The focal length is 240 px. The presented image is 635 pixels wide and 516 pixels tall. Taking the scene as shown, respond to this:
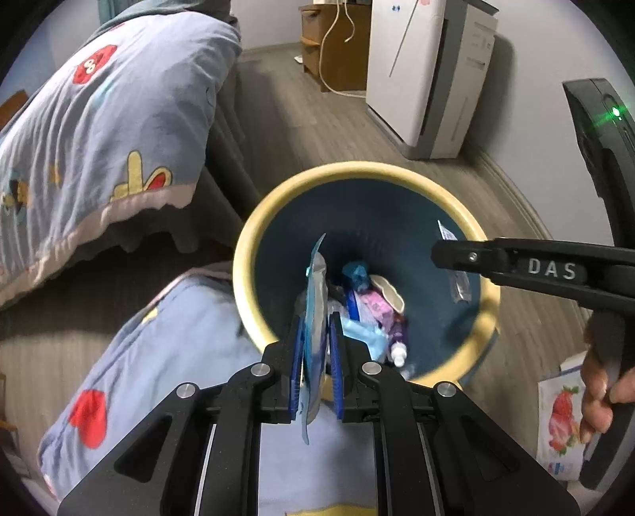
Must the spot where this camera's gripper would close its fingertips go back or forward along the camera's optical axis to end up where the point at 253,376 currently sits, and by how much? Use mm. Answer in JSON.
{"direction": "back", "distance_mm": 58}

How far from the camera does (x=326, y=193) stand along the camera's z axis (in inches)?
11.29

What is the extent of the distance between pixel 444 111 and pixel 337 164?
556 mm

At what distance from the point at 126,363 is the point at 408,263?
404 millimetres

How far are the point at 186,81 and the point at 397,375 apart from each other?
10.05 inches

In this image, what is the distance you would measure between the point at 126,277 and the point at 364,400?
0.672 metres

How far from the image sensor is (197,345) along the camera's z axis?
0.646 ft

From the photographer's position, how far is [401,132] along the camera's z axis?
2.248 ft

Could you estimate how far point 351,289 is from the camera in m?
0.412

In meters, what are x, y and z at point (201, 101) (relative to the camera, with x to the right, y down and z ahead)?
(-0.106, -0.147, 0.168)

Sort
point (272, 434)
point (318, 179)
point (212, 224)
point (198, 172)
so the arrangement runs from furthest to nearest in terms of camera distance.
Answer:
1. point (212, 224)
2. point (318, 179)
3. point (198, 172)
4. point (272, 434)

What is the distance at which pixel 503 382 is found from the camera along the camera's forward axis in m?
0.362

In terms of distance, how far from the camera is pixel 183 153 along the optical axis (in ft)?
0.563

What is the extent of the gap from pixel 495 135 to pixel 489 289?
0.712 m

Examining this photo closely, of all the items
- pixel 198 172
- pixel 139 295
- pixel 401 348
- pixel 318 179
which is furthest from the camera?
pixel 139 295

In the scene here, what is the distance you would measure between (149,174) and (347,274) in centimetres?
32.1

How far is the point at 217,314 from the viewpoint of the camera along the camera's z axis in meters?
0.215

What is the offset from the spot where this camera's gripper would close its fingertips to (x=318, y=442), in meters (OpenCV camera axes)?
(0.000, 0.110, 0.028)

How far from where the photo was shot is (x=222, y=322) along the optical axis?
21.1cm

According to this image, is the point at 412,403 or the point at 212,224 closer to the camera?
the point at 412,403

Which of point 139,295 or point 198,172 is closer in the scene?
point 198,172

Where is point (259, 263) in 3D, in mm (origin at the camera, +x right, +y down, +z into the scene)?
(-56, 1, 233)

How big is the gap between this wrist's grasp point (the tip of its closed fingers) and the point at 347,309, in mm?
256

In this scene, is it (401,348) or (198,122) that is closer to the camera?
(198,122)

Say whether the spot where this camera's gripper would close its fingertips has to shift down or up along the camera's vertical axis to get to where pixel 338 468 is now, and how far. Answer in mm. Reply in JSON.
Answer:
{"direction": "down", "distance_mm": 131}

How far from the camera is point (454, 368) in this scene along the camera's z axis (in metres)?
0.158

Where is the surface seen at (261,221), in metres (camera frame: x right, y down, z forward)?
(-0.056, -0.041, 0.237)
